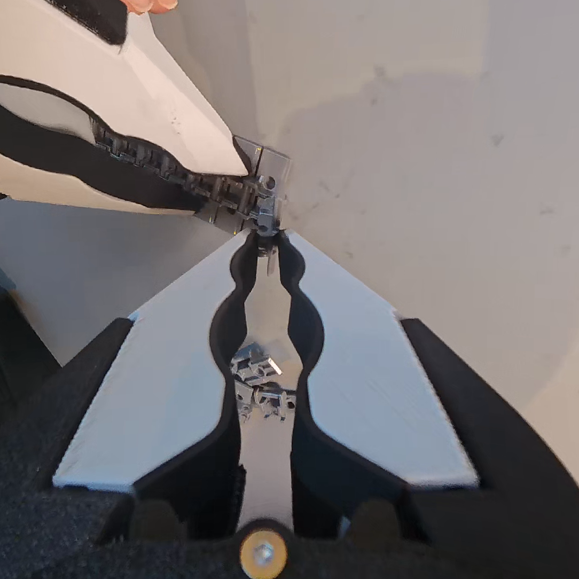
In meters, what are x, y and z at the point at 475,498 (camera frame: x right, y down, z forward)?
(0.026, 0.030, 0.064)

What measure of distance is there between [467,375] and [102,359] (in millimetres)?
70

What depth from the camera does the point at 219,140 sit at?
133 millimetres

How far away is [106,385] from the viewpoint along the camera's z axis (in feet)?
0.255

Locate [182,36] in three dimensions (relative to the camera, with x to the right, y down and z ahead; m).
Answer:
(-0.038, -0.089, 0.146)

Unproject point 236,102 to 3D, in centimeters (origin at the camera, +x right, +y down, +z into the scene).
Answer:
(-1.9, -6.7, 15.0)

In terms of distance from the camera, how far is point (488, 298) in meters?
0.149

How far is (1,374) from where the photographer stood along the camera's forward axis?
0.262 m

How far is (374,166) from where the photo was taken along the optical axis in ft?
0.469

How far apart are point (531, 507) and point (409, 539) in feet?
0.058

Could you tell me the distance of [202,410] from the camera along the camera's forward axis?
0.243 ft

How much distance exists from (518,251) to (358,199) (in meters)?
0.053

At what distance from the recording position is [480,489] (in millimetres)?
65

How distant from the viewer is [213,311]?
0.096 meters

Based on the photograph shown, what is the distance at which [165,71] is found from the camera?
4.25 inches
